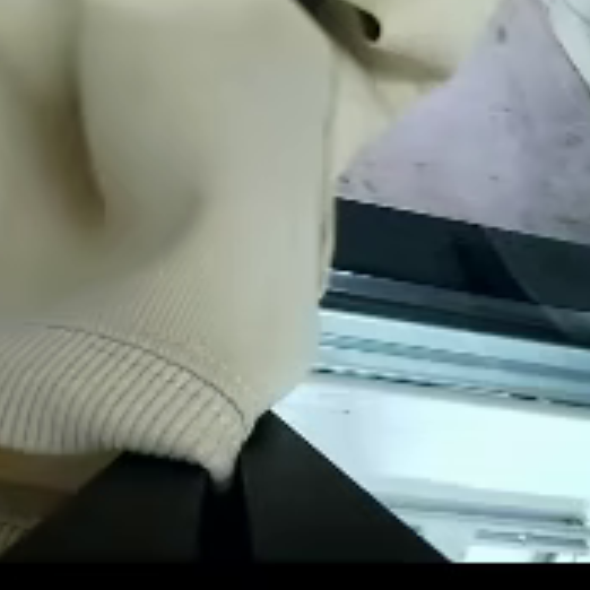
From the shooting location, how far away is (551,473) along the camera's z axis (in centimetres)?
52.6

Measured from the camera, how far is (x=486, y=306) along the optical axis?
0.469 m

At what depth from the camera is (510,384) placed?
0.493 meters

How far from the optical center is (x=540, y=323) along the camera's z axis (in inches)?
18.93

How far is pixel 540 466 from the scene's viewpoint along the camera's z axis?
522 mm

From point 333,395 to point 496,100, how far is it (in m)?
0.188

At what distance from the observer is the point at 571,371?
498mm

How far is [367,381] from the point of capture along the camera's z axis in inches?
18.55

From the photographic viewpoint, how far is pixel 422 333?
0.466m

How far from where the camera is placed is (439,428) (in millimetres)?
494

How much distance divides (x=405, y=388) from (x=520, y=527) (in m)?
0.141

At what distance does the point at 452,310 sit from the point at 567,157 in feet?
0.338

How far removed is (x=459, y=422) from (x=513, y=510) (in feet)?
0.281

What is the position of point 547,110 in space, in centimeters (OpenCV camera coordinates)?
(13.3, -9.8, 43.2)

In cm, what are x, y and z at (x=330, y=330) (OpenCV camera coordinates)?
(2.0, 2.1, 45.3)

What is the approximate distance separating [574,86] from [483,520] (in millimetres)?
277

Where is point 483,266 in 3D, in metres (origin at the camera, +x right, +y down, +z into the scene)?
(0.107, -0.016, 0.459)
